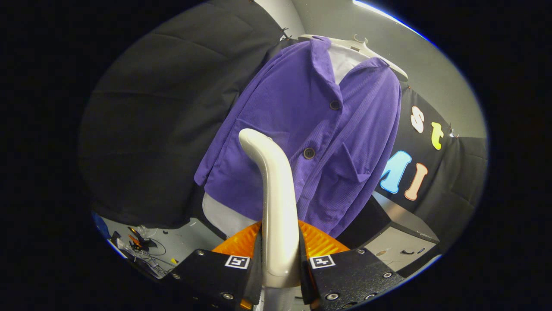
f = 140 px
Operator: Where in the image can you see the purple corduroy jacket?
Robot: column 302, row 142
Operator: what's the real distance the spot at column 215, row 195 to the spot at column 362, row 139
Measure in inches.
Robot: 13.8 in
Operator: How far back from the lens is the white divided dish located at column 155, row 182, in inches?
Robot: no white divided dish in view
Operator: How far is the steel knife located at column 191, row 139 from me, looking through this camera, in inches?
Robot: no steel knife in this image
